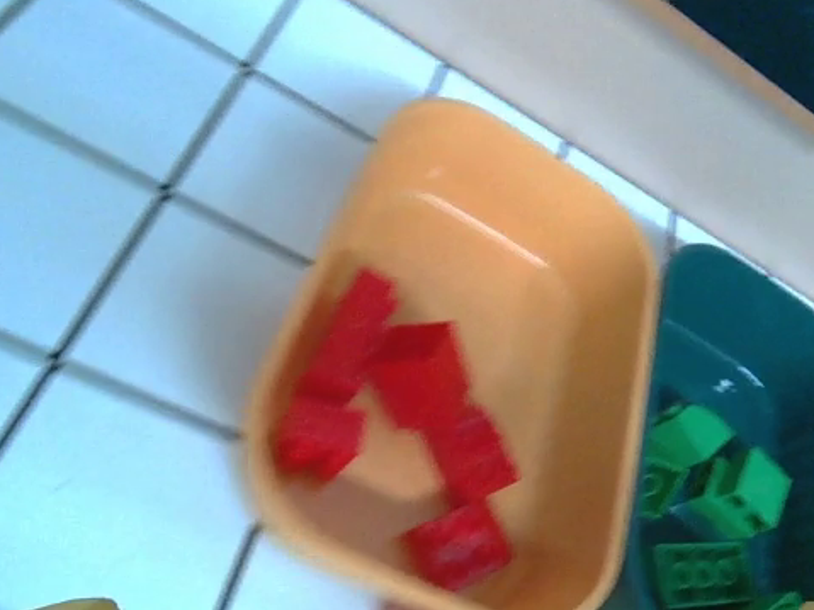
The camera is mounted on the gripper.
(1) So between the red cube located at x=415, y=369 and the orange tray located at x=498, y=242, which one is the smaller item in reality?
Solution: the red cube
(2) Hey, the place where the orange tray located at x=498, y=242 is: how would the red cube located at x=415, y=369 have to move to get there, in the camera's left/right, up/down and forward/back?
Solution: right: 44 millimetres, up: 79 millimetres, forward: 109 millimetres
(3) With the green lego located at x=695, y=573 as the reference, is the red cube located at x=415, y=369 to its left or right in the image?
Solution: left
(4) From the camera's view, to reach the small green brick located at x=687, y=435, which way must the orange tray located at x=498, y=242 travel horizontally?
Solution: right
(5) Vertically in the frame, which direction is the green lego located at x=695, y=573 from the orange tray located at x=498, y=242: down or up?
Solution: down
